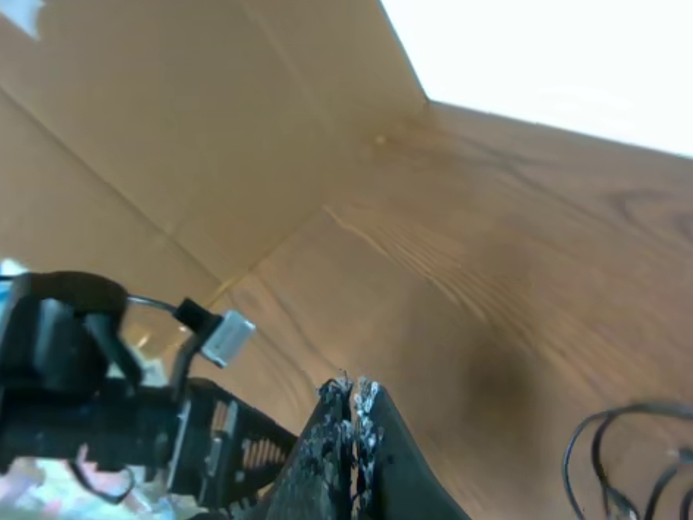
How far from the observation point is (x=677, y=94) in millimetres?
583

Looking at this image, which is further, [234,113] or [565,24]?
[234,113]

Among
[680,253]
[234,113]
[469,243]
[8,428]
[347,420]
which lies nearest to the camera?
[347,420]

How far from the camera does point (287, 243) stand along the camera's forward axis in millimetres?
995

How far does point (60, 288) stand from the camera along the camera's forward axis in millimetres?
308

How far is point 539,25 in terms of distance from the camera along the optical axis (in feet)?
2.19

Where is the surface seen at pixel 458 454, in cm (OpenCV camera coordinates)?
(13.0, 22.4, 55.0)

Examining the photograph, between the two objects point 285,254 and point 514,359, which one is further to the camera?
point 285,254

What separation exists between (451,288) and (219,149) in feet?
1.63

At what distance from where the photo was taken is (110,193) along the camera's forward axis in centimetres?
82.2

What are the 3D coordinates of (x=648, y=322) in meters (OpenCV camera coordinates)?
(0.338, 0.070, 0.532)

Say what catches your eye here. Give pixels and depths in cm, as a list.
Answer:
- cardboard wall (173, 128): 83.0 cm

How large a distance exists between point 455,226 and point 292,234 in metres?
0.37

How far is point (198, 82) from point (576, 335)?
0.71 m

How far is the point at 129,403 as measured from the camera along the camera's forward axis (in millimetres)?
332

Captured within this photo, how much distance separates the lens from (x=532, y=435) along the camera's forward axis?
1.712 ft

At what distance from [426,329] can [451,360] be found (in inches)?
2.63

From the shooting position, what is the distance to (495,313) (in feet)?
2.10
